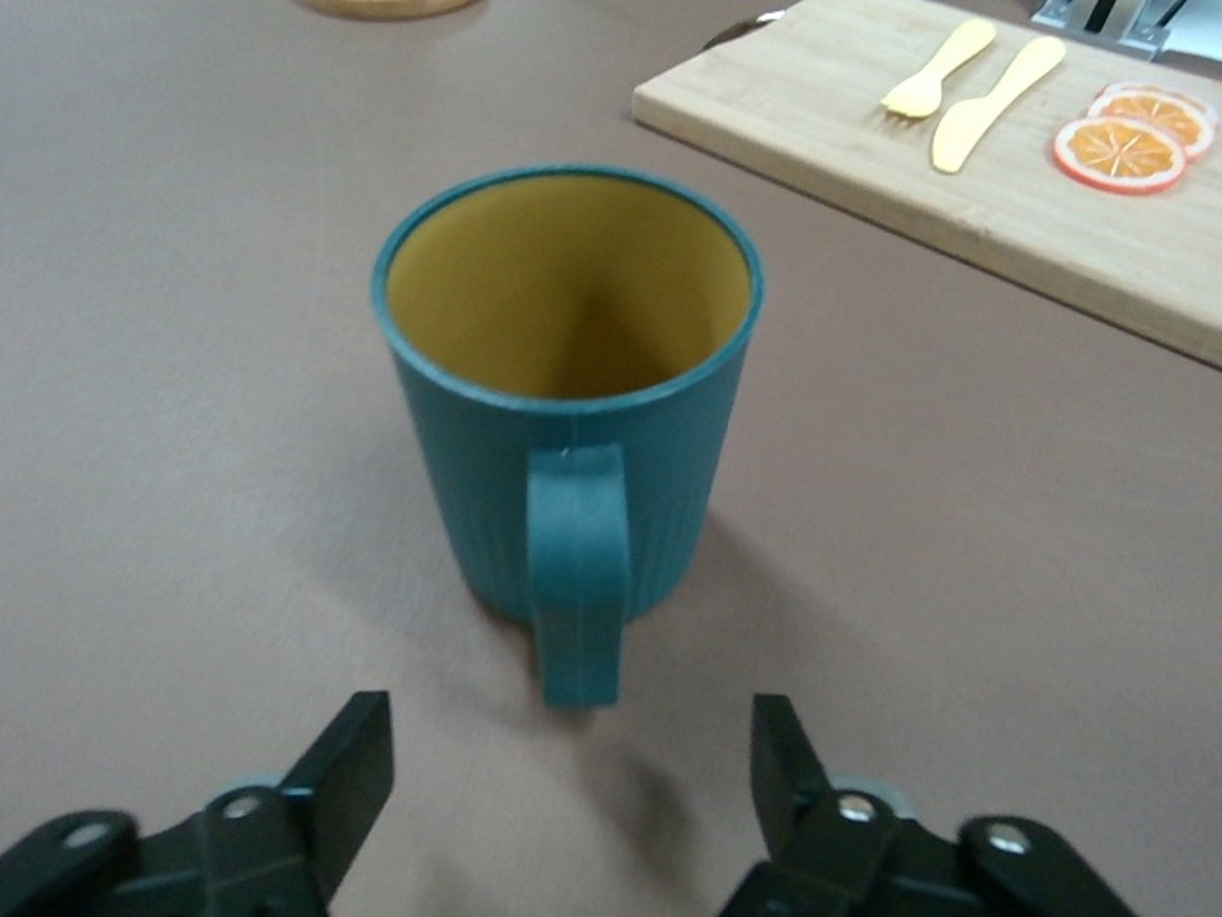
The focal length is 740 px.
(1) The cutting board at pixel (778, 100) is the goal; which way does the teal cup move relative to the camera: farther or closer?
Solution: farther
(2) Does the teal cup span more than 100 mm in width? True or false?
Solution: false
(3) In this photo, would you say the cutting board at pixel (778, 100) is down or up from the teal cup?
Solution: up
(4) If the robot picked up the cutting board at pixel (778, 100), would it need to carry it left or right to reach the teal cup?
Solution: left
